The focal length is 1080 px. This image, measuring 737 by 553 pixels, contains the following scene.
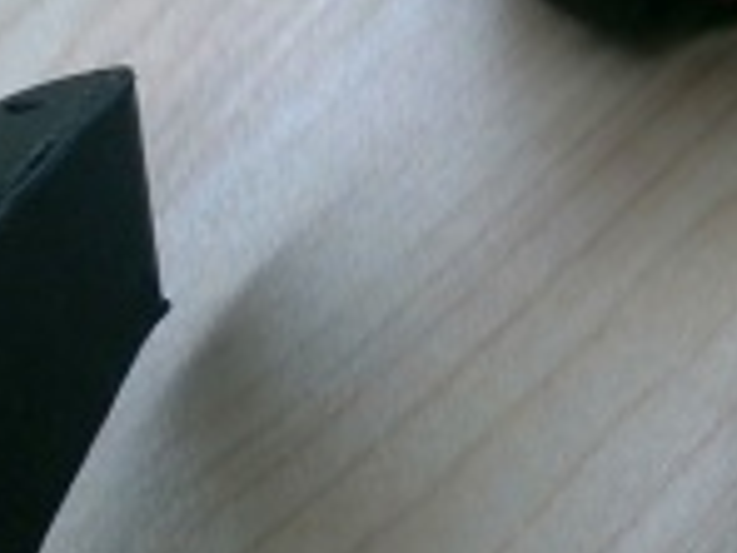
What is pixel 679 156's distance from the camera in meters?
0.112

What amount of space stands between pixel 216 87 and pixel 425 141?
0.079 ft

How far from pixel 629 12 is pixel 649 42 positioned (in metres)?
0.016

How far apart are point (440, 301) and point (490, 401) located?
0.037 ft

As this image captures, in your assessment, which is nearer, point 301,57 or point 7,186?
point 7,186

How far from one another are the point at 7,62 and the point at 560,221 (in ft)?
0.211

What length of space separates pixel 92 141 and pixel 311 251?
0.101 feet

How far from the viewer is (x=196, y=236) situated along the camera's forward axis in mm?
116

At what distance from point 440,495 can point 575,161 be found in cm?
3.7

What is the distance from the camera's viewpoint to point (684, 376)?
105 mm

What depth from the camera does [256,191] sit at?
11.6cm

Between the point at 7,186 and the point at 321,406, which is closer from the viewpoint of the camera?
the point at 7,186

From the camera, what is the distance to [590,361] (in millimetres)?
107

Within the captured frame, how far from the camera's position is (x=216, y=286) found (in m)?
0.114

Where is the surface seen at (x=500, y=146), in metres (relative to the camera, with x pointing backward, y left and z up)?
(-0.114, -0.014, 0.014)

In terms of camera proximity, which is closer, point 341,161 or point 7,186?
point 7,186

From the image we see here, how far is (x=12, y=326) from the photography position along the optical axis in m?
0.079

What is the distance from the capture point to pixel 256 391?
0.110 meters

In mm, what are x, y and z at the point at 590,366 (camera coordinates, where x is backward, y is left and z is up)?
(-107, -22, -9)

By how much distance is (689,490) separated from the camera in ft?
0.335

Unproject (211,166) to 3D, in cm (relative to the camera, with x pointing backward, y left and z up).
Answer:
(-11.8, 1.6, 1.2)
